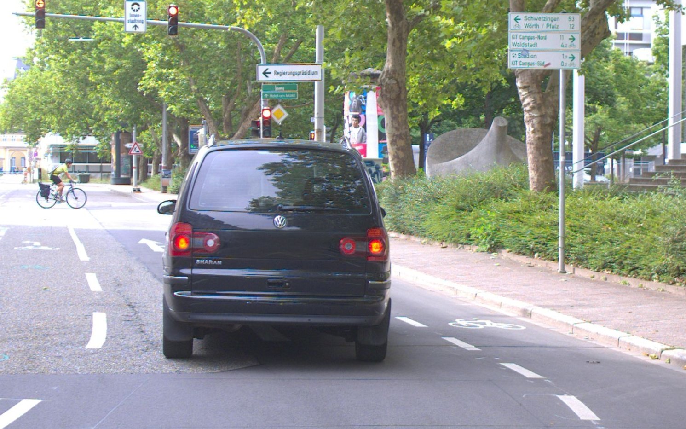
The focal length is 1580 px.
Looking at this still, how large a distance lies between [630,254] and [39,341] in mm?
9143

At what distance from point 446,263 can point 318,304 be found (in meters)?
12.7

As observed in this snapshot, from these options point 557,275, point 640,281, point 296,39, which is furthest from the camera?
point 296,39

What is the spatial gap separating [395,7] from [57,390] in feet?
75.6

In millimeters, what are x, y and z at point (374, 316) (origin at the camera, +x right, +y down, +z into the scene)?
(224, 731, 11341)

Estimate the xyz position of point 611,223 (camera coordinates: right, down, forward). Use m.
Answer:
(3.69, 0.13, 21.69)

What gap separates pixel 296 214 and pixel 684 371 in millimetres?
3607

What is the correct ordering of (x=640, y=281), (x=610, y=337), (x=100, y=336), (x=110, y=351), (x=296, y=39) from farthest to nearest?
(x=296, y=39), (x=640, y=281), (x=610, y=337), (x=100, y=336), (x=110, y=351)

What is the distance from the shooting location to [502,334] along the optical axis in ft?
49.4

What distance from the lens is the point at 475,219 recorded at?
2693 centimetres

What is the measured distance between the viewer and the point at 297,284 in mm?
11323

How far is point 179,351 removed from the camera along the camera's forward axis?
11.9 meters

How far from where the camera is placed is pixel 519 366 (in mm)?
12513

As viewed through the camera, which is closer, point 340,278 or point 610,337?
point 340,278

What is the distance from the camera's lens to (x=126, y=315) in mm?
15923

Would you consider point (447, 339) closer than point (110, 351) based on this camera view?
No

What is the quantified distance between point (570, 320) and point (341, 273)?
17.1ft

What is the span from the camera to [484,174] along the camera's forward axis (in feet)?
93.9

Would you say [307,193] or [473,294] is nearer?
[307,193]

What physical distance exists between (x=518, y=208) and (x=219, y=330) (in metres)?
13.9

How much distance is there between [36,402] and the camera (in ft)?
32.6

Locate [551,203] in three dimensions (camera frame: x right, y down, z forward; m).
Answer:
(3.28, -0.17, 24.77)

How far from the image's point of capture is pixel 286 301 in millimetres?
11280
